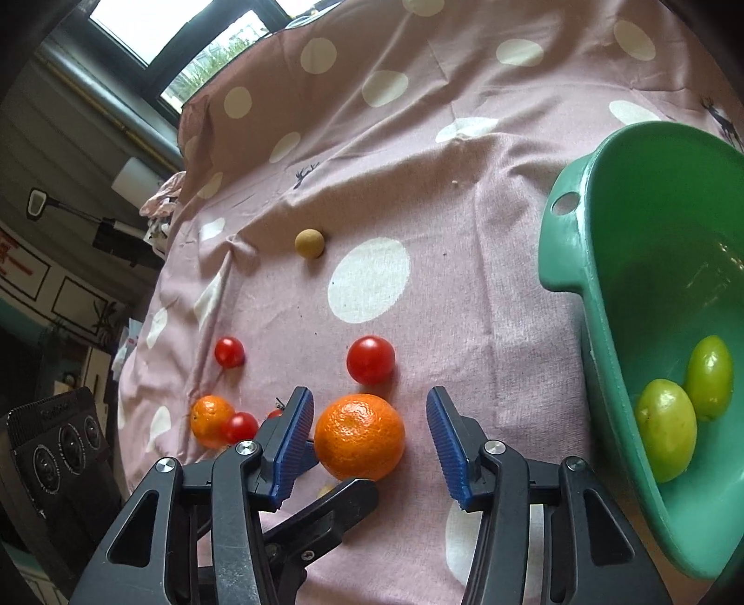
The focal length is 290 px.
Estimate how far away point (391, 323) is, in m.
0.183
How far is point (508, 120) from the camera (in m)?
0.195
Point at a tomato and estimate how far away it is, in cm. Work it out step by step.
Position in the image: (370, 358)
Edges: (346, 359), (395, 359)
Apparent size = 395 − 346 = 49 px
True size ≈ 2.7 cm
Distance = focal length × true size / apparent size = 290 × 2.7 / 49 = 16.0 cm
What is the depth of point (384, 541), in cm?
12.2
